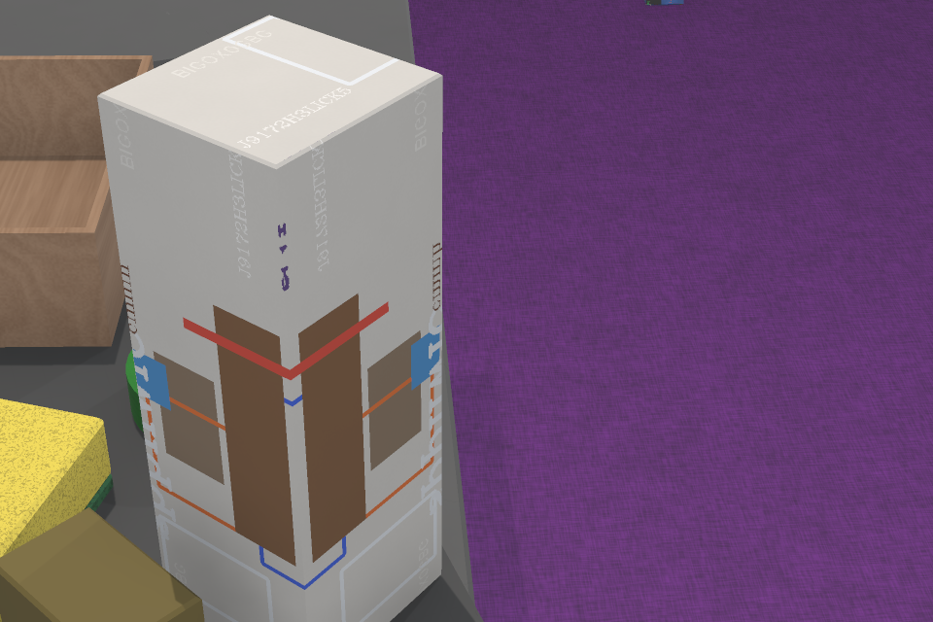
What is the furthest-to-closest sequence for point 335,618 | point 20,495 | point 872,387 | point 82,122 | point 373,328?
point 872,387 → point 82,122 → point 20,495 → point 335,618 → point 373,328

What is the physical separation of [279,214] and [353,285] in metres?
0.046

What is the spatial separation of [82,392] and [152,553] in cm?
10.5

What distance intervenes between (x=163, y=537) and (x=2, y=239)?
178mm

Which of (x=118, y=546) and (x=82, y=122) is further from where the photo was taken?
(x=82, y=122)

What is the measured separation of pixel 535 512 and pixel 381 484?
57.60 inches

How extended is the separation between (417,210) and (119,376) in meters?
0.238

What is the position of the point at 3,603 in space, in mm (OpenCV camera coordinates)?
(-143, 90, 473)

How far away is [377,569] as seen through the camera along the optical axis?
19.87 inches

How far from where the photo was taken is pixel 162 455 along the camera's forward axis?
487 mm

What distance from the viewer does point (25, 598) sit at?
456 millimetres

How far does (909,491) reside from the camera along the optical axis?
1973 millimetres

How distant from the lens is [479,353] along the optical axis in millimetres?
2212

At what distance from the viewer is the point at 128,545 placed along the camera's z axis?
18.62 inches

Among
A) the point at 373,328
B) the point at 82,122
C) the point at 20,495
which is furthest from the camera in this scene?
the point at 82,122

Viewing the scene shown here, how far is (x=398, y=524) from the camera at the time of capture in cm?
50.6

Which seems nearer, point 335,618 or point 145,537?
point 335,618

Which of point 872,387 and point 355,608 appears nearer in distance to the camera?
point 355,608

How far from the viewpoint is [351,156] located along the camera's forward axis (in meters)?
0.412

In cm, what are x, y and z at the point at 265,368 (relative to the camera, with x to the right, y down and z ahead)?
(-5.6, 1.6, 43.1)

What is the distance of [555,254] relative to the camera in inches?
95.84

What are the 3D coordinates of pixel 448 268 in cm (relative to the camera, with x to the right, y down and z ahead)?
(-2.8, -6.6, 239.6)

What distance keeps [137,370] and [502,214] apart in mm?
2075
